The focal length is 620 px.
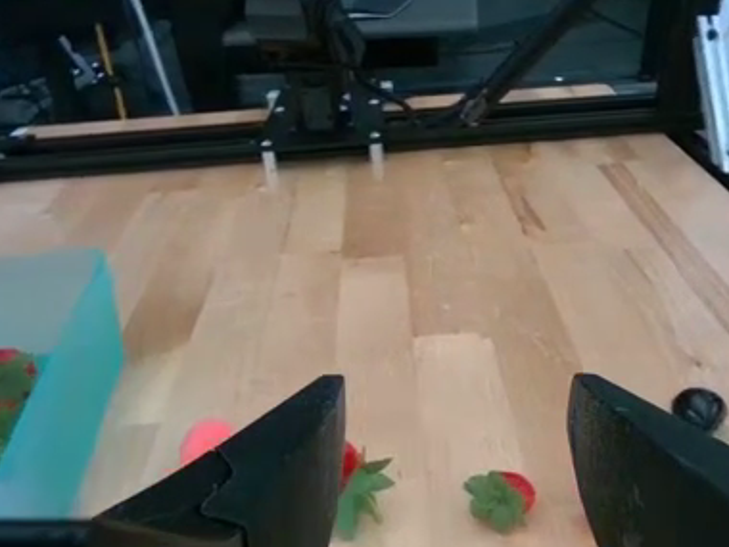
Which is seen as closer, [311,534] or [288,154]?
[311,534]

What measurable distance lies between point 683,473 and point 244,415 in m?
0.296

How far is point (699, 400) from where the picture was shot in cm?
28.8

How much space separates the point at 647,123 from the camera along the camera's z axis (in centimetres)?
62.8

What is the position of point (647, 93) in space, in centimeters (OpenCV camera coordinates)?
(30.6, -19.5, 65.7)

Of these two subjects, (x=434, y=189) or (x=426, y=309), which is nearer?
(x=426, y=309)

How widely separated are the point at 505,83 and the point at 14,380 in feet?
1.601

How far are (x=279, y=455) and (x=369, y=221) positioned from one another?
1.480 ft

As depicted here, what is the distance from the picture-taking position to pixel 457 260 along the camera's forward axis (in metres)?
0.457

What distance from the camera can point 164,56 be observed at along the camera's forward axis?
93.3 centimetres

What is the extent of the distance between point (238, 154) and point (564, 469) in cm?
47.9

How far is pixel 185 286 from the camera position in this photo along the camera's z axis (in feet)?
1.513

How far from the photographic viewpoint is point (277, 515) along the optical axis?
0.068m

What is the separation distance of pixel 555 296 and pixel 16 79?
118.13 inches

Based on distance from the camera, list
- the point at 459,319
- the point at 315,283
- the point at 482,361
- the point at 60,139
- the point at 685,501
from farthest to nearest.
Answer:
the point at 60,139, the point at 315,283, the point at 459,319, the point at 482,361, the point at 685,501

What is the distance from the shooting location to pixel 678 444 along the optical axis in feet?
0.244

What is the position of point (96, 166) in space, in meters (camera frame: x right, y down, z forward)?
(-0.274, -0.110, 0.661)

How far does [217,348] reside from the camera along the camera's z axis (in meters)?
0.394

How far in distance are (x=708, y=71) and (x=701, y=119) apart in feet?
0.203

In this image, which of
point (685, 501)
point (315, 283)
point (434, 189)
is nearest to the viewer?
point (685, 501)

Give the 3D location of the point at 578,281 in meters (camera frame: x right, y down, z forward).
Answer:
(0.147, 0.005, 0.418)

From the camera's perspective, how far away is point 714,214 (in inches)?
18.87

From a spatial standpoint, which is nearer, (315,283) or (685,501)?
(685,501)
